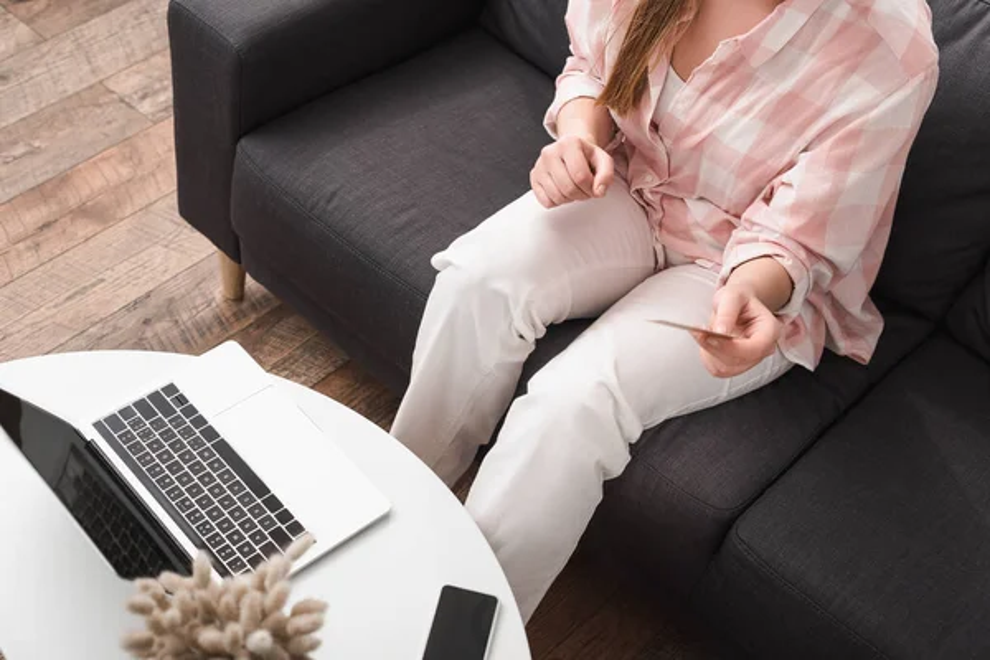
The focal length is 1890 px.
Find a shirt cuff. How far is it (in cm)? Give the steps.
Location: (782, 259)
Edges: (731, 248), (807, 294)
Size in the image = √((807 - 731)² + (294 - 248)²) = 89 px
Actual size ≈ 11.3 cm
Depth = focal length · actual size / size in the image = 1890 · 11.3 / 89 = 240.0 cm
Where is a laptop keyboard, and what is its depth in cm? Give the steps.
Location: (200, 480)
Edges: (126, 406), (273, 553)
Size in the image = √((273 - 126)² + (553 - 406)²) = 208 px
Actual size ≈ 24.7 cm
Depth = focal length · actual size / size in the image = 1890 · 24.7 / 208 = 224.4 cm
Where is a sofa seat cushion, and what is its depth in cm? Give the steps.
Location: (388, 180)
Edges: (273, 286), (523, 61)
Size in the image = √((523 - 273)² + (286 - 61)²) = 336 px
Actual size ≈ 49.2 cm
Depth = focal length · actual size / size in the image = 1890 · 49.2 / 336 = 276.8 cm
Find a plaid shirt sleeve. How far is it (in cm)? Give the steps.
Location: (835, 198)
Edges: (779, 314), (934, 66)
Size in the image = √((934 - 779)² + (314 - 66)²) = 292 px
Actual size ≈ 36.8 cm
Depth = focal length · actual size / size in the image = 1890 · 36.8 / 292 = 238.2 cm
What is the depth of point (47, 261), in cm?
311.9
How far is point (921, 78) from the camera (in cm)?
232.9
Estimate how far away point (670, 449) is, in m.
2.452
